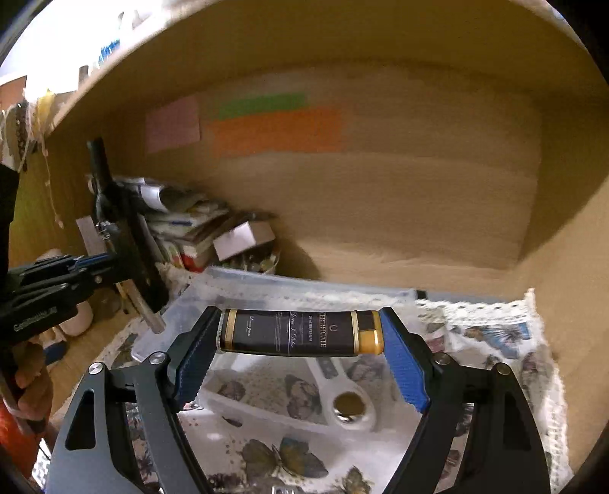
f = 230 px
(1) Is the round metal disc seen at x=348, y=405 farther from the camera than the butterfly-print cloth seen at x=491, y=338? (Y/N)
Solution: N
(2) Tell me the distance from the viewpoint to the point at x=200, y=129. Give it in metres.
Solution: It's about 0.337 metres away.
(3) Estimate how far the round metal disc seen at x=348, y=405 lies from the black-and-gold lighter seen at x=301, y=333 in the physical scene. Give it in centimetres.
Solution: roughly 11.8 centimetres
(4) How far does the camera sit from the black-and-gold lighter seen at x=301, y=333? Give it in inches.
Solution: It's about 4.1 inches away.
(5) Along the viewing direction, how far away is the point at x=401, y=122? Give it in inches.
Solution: Estimated at 9.9 inches.
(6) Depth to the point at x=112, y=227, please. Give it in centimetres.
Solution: It's about 25.3 centimetres away.
